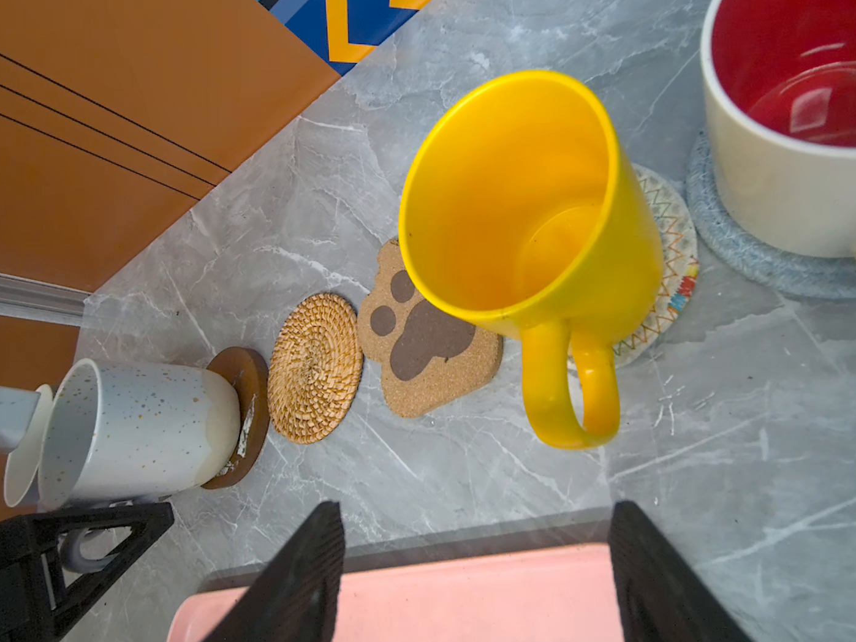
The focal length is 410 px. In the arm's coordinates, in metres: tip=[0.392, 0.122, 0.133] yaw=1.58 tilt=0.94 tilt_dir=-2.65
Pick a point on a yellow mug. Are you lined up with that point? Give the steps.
Yellow mug: pixel (519, 204)
Spot straight below the gripper: (617, 478)
Offset right in the picture: about -0.020 m
Offset up in the picture: about 0.116 m
Picture right, in the arm's axes = (cos(yaw), sin(yaw)) = (cos(1.58), sin(1.58)) = (-0.009, 1.000)
Picture up, in the arm's axes = (-sin(yaw), cos(yaw)) = (-1.000, -0.009)
Move = offset right * picture right + offset up * picture up = -0.020 * (-0.009, 1.000) + 0.116 * (-1.000, -0.009) = (-0.116, -0.021) m
Target = tip + move = (0.392, 0.122) + (-0.116, -0.021) = (0.276, 0.101) m
Distance to move = sqrt((-0.116)^2 + (-0.021)^2) = 0.118 m
Lined up (within 0.02 m)? 0.118 >= 0.02, so no
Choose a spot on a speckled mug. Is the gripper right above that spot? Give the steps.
Speckled mug: pixel (143, 427)
Spot straight below the gripper: (617, 478)
Offset right in the picture: about -0.282 m
Offset up in the picture: about 0.025 m
Picture right, in the arm's axes = (cos(yaw), sin(yaw)) = (cos(1.58), sin(1.58)) = (-0.009, 1.000)
Picture up, in the arm's axes = (-sin(yaw), cos(yaw)) = (-1.000, -0.009)
Move = offset right * picture right + offset up * picture up = -0.282 * (-0.009, 1.000) + 0.025 * (-1.000, -0.009) = (-0.022, -0.282) m
Target = tip + move = (0.392, 0.122) + (-0.022, -0.282) = (0.370, -0.160) m
Distance to move = sqrt((-0.022)^2 + (-0.282)^2) = 0.283 m
Lined up (within 0.02 m)? 0.283 >= 0.02, so no
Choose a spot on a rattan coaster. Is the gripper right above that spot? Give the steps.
Rattan coaster: pixel (316, 366)
Spot straight below the gripper: (617, 478)
Offset right in the picture: about -0.216 m
Offset up in the picture: about 0.066 m
Picture right, in the arm's axes = (cos(yaw), sin(yaw)) = (cos(1.58), sin(1.58)) = (-0.009, 1.000)
Picture up, in the arm's axes = (-sin(yaw), cos(yaw)) = (-1.000, -0.009)
Move = offset right * picture right + offset up * picture up = -0.216 * (-0.009, 1.000) + 0.066 * (-1.000, -0.009) = (-0.064, -0.217) m
Target = tip + move = (0.392, 0.122) + (-0.064, -0.217) = (0.328, -0.095) m
Distance to move = sqrt((-0.064)^2 + (-0.217)^2) = 0.226 m
Lined up (within 0.02 m)? 0.226 >= 0.02, so no
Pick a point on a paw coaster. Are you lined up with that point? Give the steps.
Paw coaster: pixel (429, 363)
Spot straight below the gripper: (617, 478)
Offset right in the picture: about -0.105 m
Offset up in the picture: about 0.058 m
Picture right, in the arm's axes = (cos(yaw), sin(yaw)) = (cos(1.58), sin(1.58)) = (-0.009, 1.000)
Picture up, in the arm's axes = (-sin(yaw), cos(yaw)) = (-1.000, -0.009)
Move = offset right * picture right + offset up * picture up = -0.105 * (-0.009, 1.000) + 0.058 * (-1.000, -0.009) = (-0.057, -0.106) m
Target = tip + move = (0.392, 0.122) + (-0.057, -0.106) = (0.335, 0.016) m
Distance to move = sqrt((-0.057)^2 + (-0.106)^2) = 0.120 m
Lined up (within 0.02 m)? 0.120 >= 0.02, so no
